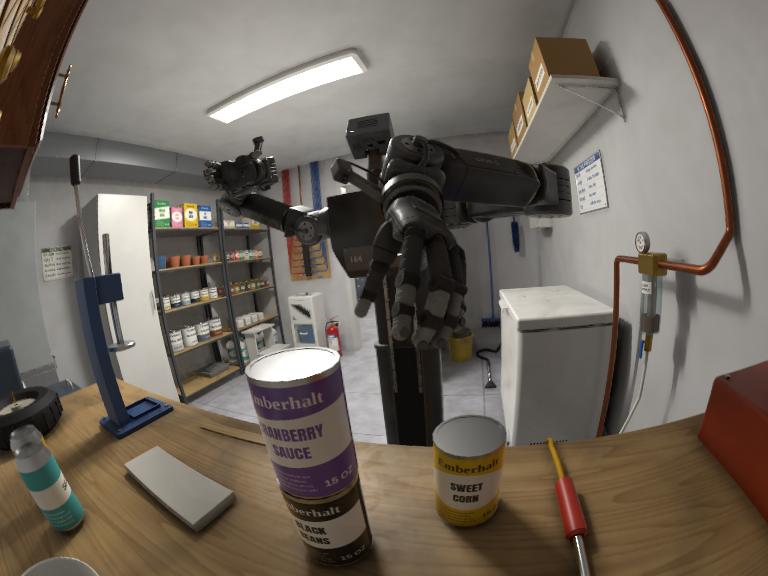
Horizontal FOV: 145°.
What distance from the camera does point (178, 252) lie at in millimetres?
2810

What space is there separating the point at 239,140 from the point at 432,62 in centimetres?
190.1

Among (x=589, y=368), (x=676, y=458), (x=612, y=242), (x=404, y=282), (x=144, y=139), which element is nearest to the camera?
(x=404, y=282)

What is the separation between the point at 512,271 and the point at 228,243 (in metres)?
3.51

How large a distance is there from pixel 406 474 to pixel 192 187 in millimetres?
3727

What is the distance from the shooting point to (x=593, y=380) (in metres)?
1.17

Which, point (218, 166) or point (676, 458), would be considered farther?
point (218, 166)

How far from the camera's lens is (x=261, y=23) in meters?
1.01

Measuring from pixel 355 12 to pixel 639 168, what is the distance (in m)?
1.50

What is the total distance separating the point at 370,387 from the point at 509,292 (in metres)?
1.49

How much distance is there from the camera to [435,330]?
194 millimetres

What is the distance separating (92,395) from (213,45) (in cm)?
169.2

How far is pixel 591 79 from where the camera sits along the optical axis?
2.725 feet

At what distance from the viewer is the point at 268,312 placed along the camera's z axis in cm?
407.3

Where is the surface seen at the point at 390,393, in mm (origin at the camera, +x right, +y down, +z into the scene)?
(23, 377, 1038)

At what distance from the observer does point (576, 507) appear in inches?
8.35

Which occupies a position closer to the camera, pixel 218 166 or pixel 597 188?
pixel 218 166

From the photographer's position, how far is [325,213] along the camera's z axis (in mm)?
820

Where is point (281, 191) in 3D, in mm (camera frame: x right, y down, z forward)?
(-1368, -1288, 3747)

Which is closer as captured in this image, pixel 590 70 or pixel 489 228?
pixel 590 70

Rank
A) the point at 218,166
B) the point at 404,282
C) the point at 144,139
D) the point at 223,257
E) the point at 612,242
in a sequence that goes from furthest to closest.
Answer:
the point at 223,257, the point at 144,139, the point at 612,242, the point at 218,166, the point at 404,282

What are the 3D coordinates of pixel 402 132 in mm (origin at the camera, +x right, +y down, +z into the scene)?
(194, -1628, 2884)

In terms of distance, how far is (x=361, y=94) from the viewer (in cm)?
199.2
